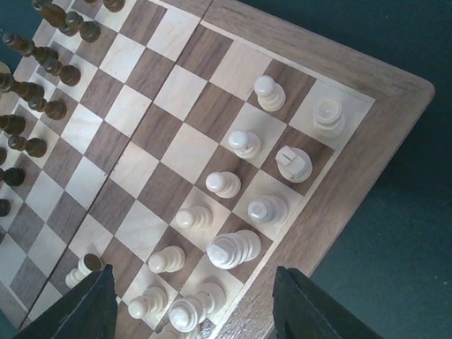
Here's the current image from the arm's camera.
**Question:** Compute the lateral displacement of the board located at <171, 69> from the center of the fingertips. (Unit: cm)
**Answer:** Left by 1.5 cm

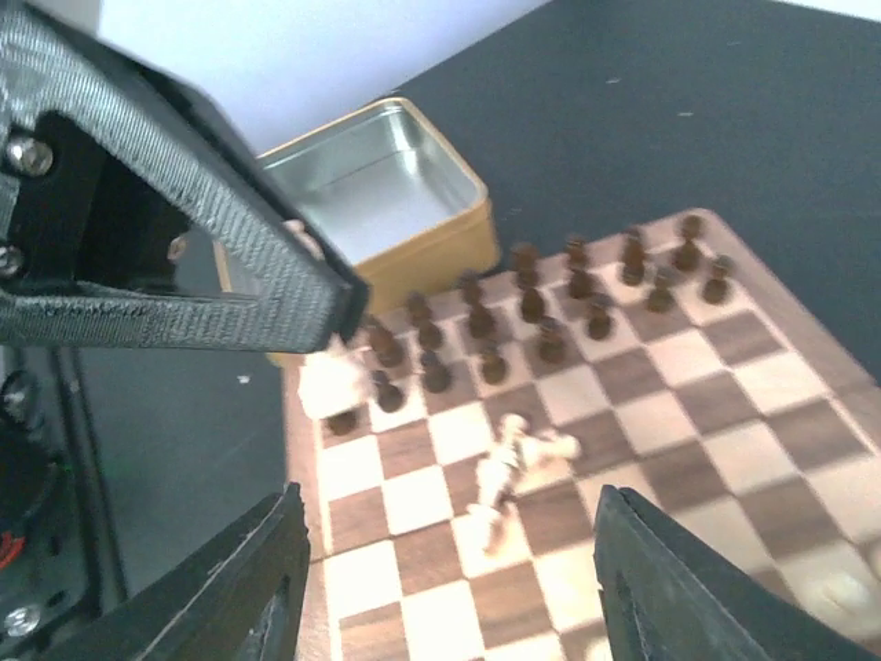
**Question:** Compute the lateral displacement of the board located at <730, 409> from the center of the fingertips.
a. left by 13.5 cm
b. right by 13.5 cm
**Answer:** b.

